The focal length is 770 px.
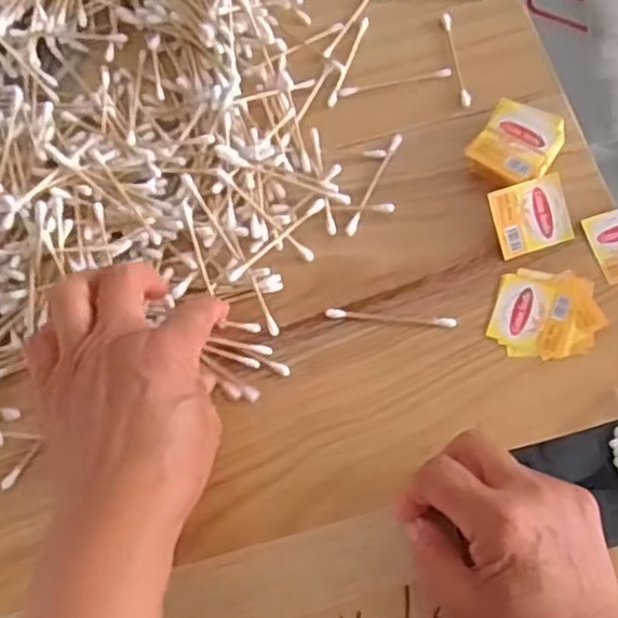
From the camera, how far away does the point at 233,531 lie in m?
0.397

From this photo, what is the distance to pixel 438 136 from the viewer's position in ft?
1.530

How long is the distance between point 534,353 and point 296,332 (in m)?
0.132

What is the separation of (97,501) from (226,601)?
10.1 cm

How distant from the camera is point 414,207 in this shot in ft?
1.479

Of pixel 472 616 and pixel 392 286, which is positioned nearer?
pixel 472 616

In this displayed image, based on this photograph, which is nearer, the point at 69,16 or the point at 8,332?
the point at 8,332

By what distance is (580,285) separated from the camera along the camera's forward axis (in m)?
0.415

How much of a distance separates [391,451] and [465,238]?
0.430 feet

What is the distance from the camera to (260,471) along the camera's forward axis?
407 millimetres

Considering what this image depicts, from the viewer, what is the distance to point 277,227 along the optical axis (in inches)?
17.68

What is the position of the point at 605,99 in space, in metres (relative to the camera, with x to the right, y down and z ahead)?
(0.199, -0.139, 0.491)

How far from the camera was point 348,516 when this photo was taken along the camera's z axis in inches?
15.35

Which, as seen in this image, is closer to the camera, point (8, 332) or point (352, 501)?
point (352, 501)

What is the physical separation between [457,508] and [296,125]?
25.8 centimetres

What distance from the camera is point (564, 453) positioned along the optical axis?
0.381 metres

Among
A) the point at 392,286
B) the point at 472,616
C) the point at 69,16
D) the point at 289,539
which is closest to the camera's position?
the point at 472,616

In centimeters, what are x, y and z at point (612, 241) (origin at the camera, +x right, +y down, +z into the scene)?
(17.6, -3.9, 42.2)

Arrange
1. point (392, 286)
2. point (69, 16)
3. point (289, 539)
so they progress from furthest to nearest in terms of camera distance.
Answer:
point (69, 16) → point (392, 286) → point (289, 539)

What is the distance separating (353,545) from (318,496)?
0.103 feet

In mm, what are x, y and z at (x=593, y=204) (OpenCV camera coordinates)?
(167, -61, 430)

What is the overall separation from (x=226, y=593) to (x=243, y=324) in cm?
14.1

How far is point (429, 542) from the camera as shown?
35.0cm
